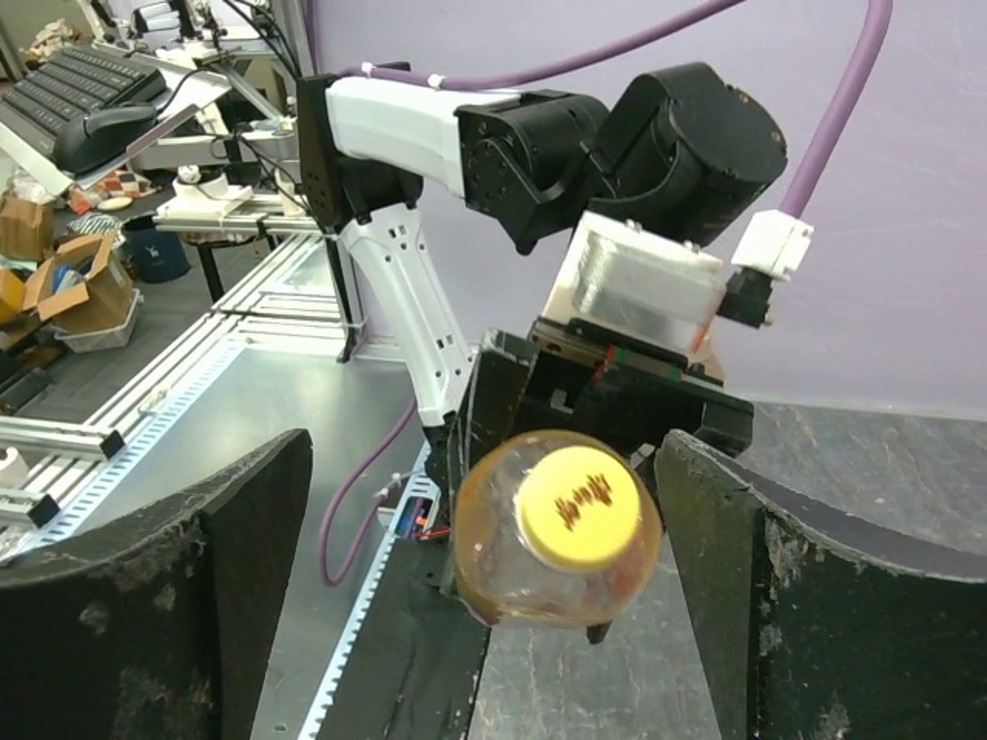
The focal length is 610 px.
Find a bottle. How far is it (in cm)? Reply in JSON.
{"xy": [557, 524], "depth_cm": 14.9}
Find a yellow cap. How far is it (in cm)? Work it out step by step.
Location: (577, 497)
Edge pixels: (578, 446), (578, 571)
Size in pixels = 571 - 446 = 125 px
Real size ≈ 3.1 cm
Depth = focal length * real size / size in pixels = 610 * 3.1 / 125 = 15.1 cm
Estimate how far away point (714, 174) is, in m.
0.231
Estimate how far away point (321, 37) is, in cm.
69.0
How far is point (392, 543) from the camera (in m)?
0.617
